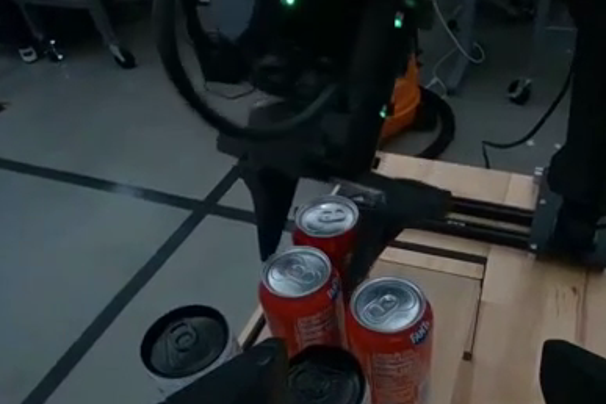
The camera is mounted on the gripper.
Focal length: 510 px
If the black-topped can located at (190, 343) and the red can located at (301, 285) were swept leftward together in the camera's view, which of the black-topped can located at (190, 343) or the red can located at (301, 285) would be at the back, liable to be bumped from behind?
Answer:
the red can
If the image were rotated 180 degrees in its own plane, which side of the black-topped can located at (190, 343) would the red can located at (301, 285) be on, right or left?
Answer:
left
